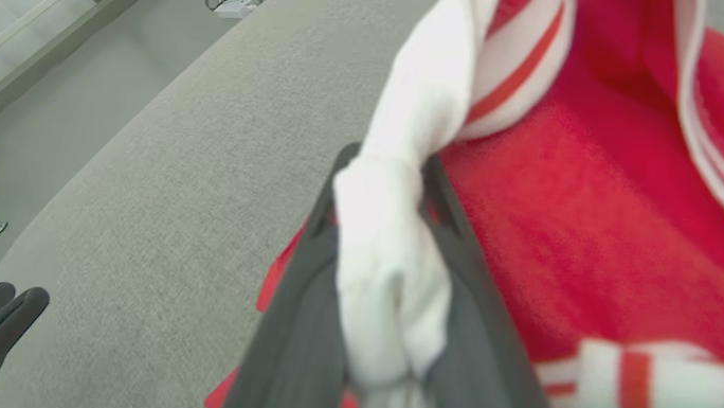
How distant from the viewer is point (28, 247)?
408 mm

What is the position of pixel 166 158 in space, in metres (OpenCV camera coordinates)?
(-0.137, -0.033, 0.372)

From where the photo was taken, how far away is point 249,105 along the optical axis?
1.193 ft

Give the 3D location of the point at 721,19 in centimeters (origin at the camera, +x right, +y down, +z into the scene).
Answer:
(15.4, -7.8, 20.3)

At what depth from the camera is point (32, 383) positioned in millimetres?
291

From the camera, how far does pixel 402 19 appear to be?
347mm

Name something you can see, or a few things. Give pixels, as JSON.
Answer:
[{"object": "garment", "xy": [395, 251]}]

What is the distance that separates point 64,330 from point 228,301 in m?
0.123

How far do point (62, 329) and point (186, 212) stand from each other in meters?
0.090

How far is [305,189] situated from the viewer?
0.872ft

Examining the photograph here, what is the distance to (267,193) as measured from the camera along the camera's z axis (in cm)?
28.1

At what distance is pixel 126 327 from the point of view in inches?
10.75

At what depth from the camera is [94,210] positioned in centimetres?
38.2

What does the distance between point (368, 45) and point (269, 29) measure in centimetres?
15.9
